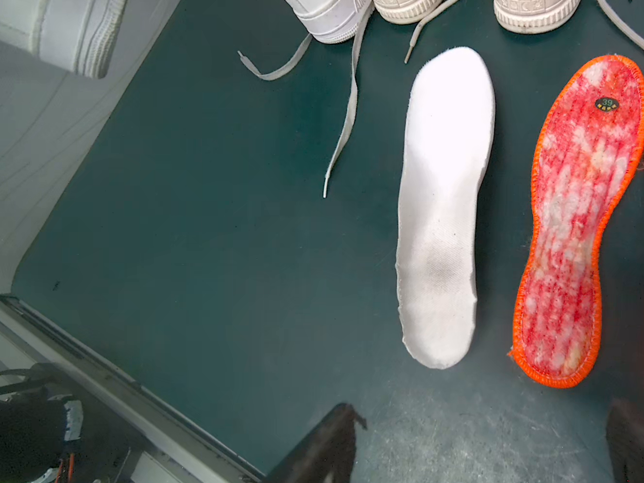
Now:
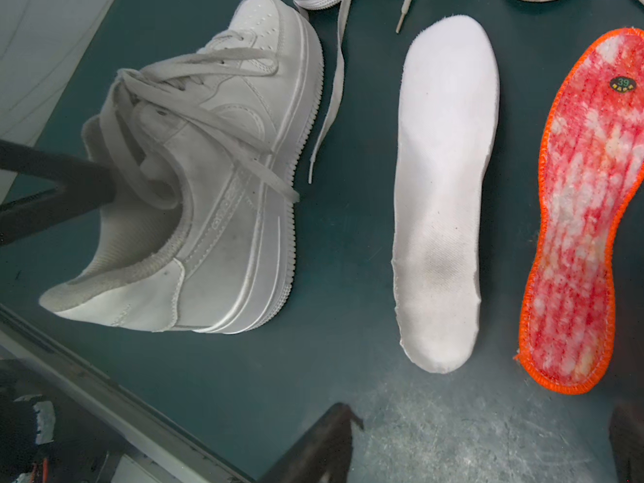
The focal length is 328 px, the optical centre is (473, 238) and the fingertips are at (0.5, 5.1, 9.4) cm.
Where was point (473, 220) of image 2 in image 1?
[470, 226]
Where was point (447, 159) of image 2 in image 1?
[448, 173]
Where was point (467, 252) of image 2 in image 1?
[465, 256]
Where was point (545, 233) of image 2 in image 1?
[537, 238]
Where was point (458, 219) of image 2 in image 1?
[456, 226]
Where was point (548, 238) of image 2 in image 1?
[539, 242]
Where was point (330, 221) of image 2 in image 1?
[341, 231]
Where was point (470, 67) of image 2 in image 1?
[469, 92]
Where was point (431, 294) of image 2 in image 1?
[432, 295]
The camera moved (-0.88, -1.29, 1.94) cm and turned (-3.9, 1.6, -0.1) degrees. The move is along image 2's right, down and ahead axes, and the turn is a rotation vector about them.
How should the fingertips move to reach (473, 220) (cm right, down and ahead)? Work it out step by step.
Match in image 1: (470, 226)
Lens distortion: small
Corrected for the turn = (470, 226) rotated by (3.9, -1.6, 0.1) degrees = (461, 204)
Shift in y = 204 − 220 = -16 px
Pixels from centre = 204 − 238 = -34 px
Depth = (focal length × move down − pixels from centre × move ahead) / shift = (328 × (-1.29) − (-34) × 1.94) / (-16) = (-423.12 − (-65.96)) / (-16) = -357.16 / (-16) = 22.3 cm
Right of the camera = (x − centre x) × depth / focal length = (473 − 473) × 22.3 / 328 = 0.0 cm
Down from the camera = (y − centre y) × depth / focal length = (220 − 238) × 22.3 / 328 = -1.2 cm
Offset = (right, down, depth) − fingertips = (0.0, -1.2, 22.3) − (0.5, 5.1, 9.4) = (-0.5, -6.3, 12.9) cm
Between the fingers? no
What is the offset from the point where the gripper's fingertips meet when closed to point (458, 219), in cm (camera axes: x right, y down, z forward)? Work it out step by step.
Match in image 1: (456, 226)
Lens distortion: small
Corrected for the turn = (456, 226) rotated by (3.9, -1.6, 0.1) degrees = (447, 203)
Shift in y = 203 − 219 = -16 px
Pixels from centre = 203 − 238 = -35 px
Depth = (focal length × move down − pixels from centre × move ahead) / shift = (328 × (-1.29) − (-35) × 1.94) / (-16) = (-423.12 − (-67.9)) / (-16) = -355.22 / (-16) = 22.2 cm
Right of the camera = (x − centre x) × depth / focal length = (458 − 473) × 22.2 / 328 = -1.0 cm
Down from the camera = (y − centre y) × depth / focal length = (219 − 238) × 22.2 / 328 = -1.3 cm
Offset = (right, down, depth) − fingertips = (-1.0, -1.3, 22.2) − (0.5, 5.1, 9.4) = (-1.5, -6.4, 12.8) cm
Between the fingers? no
